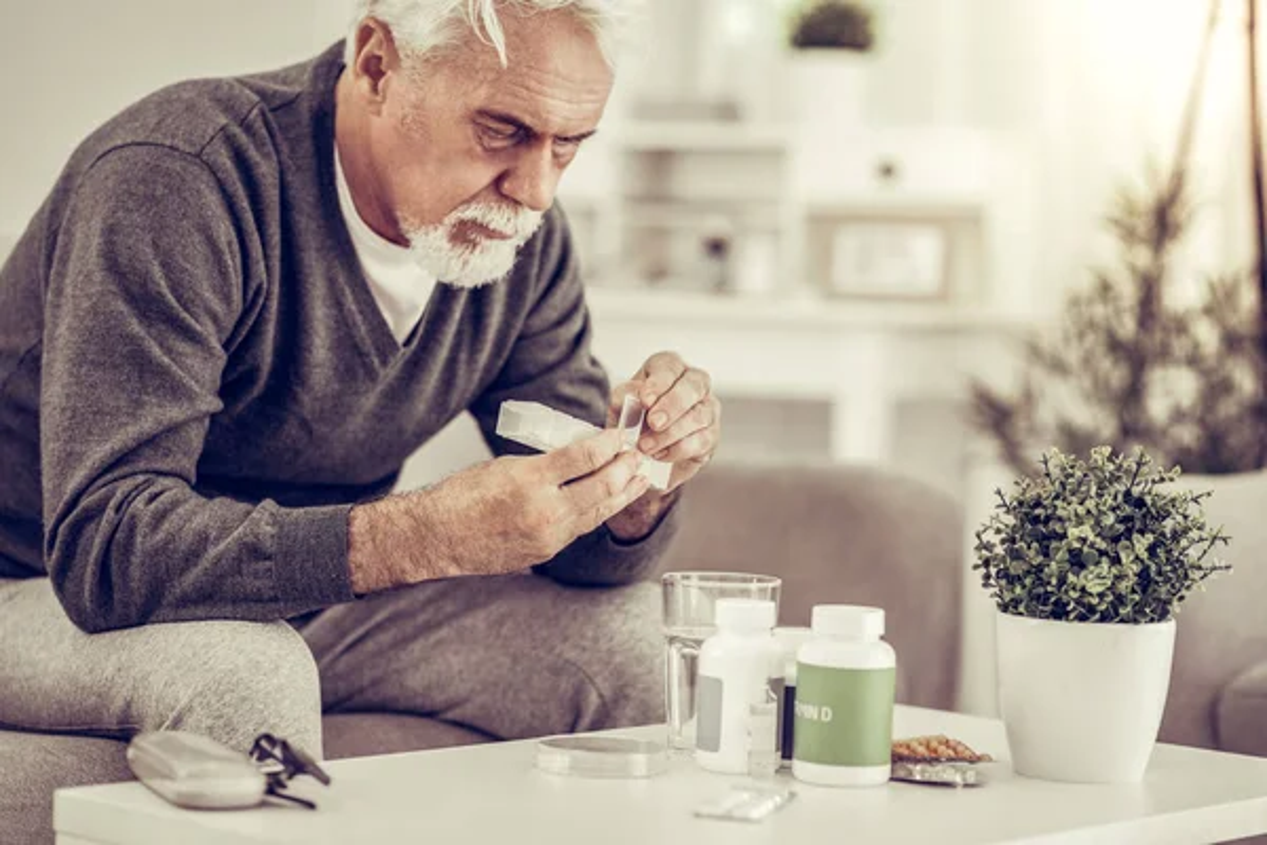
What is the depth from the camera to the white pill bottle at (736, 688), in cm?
182.3
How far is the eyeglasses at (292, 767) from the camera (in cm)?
169.9
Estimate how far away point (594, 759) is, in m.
1.816
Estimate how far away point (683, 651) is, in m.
1.878
